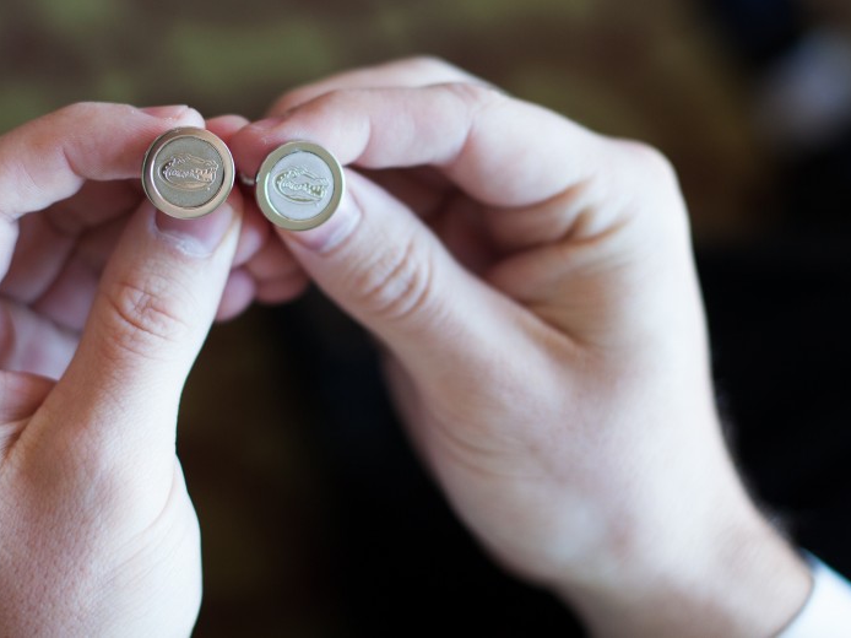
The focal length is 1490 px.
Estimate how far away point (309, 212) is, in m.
0.286
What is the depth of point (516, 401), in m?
0.313
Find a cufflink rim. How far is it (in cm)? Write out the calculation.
Position in the image: (152, 173)
Edge pixels: (144, 190), (232, 155)
Span in the image = sqrt((232 - 144)^2 + (190 - 155)^2) = 95 px
Physical span: about 1.8 cm
Depth = focal length * physical span / span in the image = 1490 * 1.8 / 95 = 28.2 cm
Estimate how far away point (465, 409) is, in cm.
31.7
